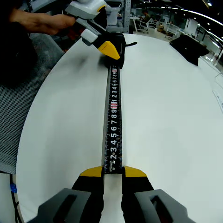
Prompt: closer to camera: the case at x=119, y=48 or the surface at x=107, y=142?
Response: Weighing the case at x=119, y=48 against the surface at x=107, y=142 for camera distance, the nearer is the surface at x=107, y=142.

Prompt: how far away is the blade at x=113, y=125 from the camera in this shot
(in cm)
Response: The camera is separated from the blade at x=113, y=125 by 13.4 centimetres.

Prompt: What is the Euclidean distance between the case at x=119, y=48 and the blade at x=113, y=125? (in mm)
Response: Taking depth into account, the case at x=119, y=48 and the blade at x=113, y=125 are 177 millimetres apart.

